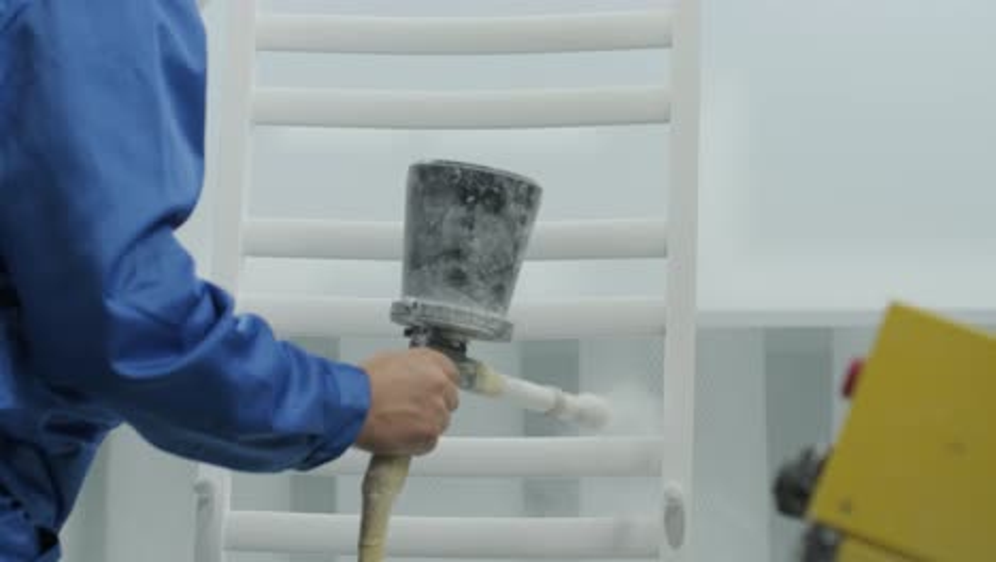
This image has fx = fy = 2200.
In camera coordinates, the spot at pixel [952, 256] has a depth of 8 feet.
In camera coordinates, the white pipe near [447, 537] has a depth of 7 feet.
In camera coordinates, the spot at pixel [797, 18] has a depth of 8 feet.
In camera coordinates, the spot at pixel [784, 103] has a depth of 8 feet.
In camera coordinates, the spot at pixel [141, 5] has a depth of 6 feet.
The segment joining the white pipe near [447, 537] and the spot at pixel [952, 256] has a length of 2 feet.
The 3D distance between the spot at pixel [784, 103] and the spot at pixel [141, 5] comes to 3 feet.
